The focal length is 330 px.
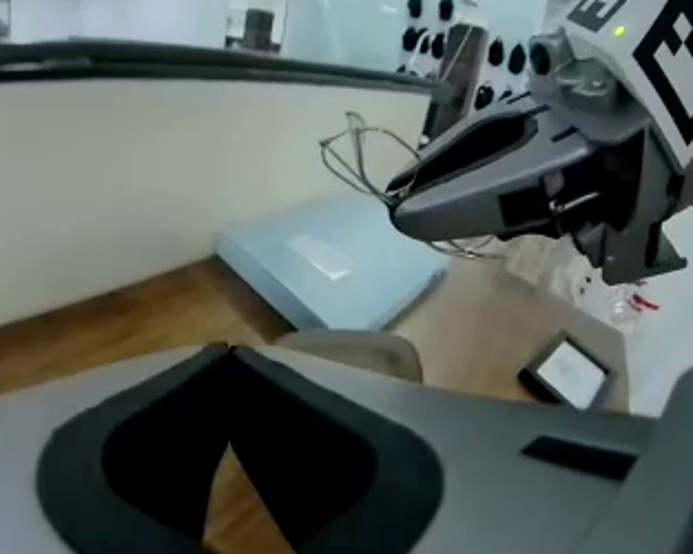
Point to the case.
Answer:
(357, 351)

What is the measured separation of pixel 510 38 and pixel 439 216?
3462 mm

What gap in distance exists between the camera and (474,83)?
53.19 inches

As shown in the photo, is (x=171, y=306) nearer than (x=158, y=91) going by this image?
No

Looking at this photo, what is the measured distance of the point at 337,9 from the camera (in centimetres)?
317.5

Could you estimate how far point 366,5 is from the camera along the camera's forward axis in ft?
9.892

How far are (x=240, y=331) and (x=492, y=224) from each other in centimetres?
31.1

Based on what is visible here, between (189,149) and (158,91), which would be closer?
(158,91)

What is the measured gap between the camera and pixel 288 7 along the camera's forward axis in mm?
3035

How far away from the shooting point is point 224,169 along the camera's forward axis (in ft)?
1.348

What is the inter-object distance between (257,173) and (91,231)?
25.7cm

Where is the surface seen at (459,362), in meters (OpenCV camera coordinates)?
(0.145, 0.110, 0.459)

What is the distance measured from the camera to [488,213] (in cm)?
16.2

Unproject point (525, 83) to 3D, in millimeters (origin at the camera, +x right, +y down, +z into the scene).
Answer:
(1711, -1564, 2698)

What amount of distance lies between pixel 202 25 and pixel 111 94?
312.4 cm

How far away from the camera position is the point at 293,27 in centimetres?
323.8

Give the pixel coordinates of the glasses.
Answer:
(361, 149)

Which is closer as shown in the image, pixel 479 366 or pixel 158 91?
pixel 158 91

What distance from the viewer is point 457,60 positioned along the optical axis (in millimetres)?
1276
